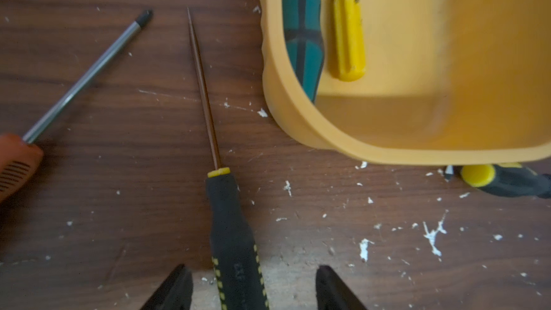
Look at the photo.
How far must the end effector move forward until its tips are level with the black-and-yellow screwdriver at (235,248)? 13 mm along the approach axis.
